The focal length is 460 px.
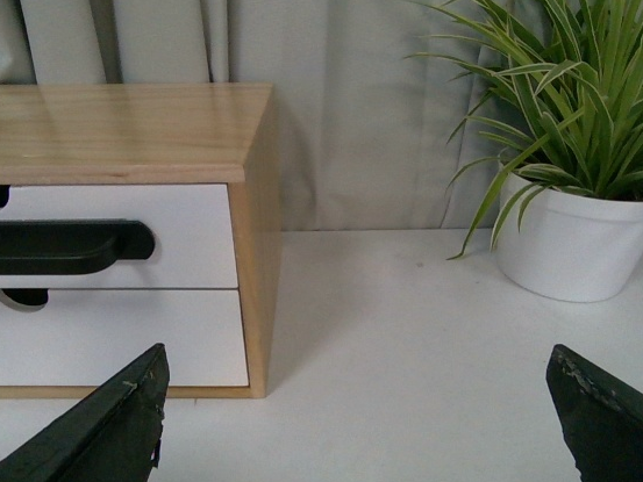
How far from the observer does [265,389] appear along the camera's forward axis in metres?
0.388

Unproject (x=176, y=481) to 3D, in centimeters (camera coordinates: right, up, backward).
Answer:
(-10.4, -17.3, -32.4)

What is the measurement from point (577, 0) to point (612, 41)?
0.362 feet

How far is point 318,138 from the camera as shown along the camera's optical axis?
56.9 centimetres

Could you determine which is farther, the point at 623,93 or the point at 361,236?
the point at 361,236

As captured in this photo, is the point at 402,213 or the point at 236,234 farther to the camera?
the point at 402,213

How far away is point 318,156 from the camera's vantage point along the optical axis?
58.2 centimetres

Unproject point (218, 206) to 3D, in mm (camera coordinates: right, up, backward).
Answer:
(-66, 22, -295)

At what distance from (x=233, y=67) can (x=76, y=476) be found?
1.692 ft

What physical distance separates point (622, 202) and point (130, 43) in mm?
526

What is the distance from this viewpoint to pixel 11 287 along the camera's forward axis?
1.019 feet

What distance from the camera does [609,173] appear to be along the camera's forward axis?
1.538 feet

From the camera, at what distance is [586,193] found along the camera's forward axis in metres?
0.464

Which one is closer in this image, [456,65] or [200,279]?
[200,279]

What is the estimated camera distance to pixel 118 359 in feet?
1.186

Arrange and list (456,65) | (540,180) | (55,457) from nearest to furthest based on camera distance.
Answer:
(55,457)
(540,180)
(456,65)

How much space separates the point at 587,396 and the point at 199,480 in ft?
1.017

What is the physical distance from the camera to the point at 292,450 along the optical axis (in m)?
0.347

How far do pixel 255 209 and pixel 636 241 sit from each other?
38.8cm

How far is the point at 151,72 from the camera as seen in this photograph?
519 mm

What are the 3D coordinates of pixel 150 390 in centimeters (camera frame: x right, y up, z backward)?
(-3.3, -2.9, -8.9)

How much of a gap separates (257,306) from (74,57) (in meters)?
0.371

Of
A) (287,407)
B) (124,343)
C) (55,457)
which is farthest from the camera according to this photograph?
(287,407)
